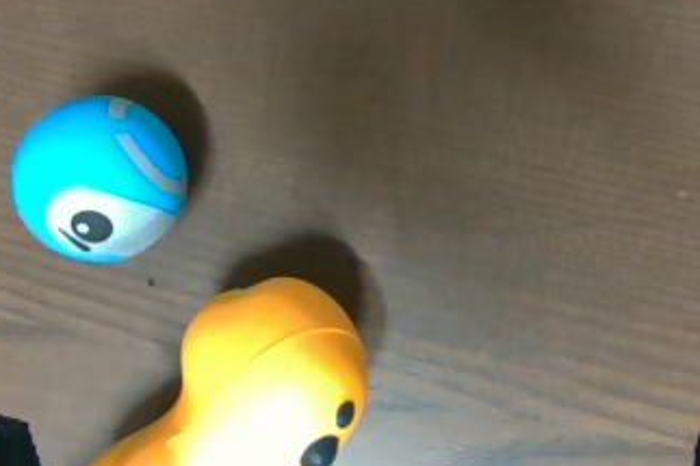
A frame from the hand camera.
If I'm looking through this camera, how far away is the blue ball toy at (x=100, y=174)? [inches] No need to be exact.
Approximately 9 in.
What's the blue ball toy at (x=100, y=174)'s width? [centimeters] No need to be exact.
Around 6 cm across.
